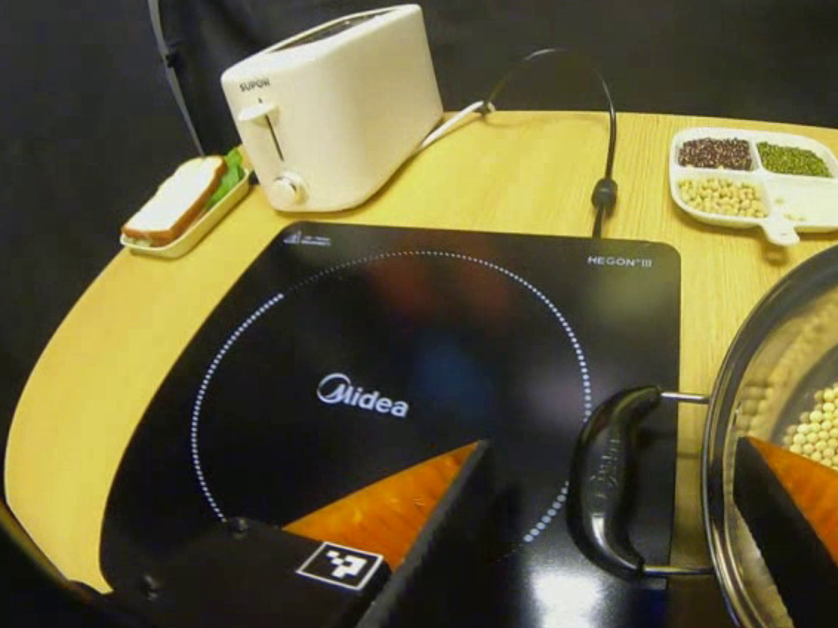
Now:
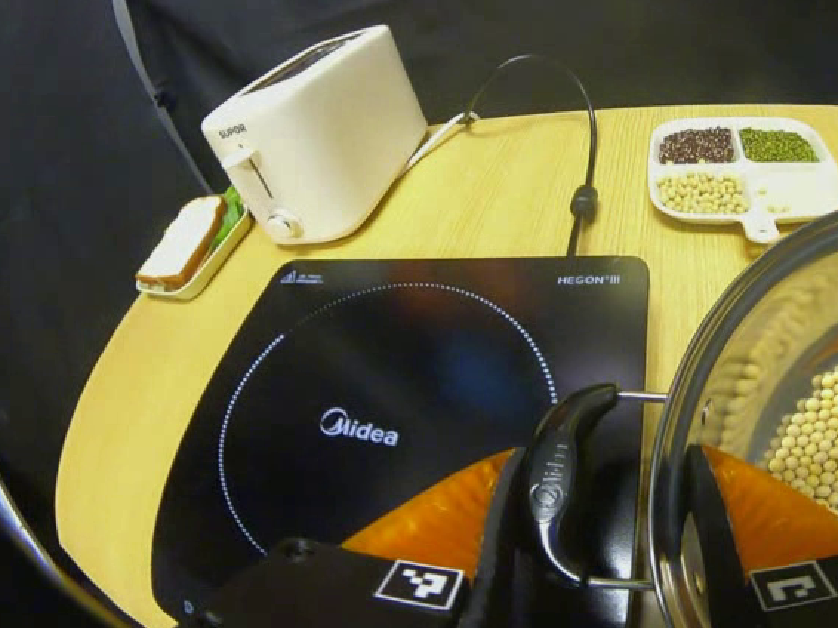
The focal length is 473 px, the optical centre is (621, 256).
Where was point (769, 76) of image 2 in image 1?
[783, 96]
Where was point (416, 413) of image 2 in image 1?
[428, 385]
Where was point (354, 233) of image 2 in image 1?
[361, 205]
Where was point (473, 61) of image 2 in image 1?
[495, 53]
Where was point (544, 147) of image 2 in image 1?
[561, 142]
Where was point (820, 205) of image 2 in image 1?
[836, 217]
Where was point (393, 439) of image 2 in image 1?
[401, 409]
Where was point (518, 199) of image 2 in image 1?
[535, 187]
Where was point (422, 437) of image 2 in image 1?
[434, 410]
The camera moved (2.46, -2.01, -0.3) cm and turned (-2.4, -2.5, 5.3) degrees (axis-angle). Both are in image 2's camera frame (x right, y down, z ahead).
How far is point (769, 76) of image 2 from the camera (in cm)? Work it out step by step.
In image 1: (783, 96)
Lens distortion: too large to triangulate
Depth ~ 55.8 cm
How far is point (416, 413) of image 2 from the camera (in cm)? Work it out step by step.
In image 1: (428, 385)
Lens distortion: too large to triangulate
Depth ~ 18.3 cm
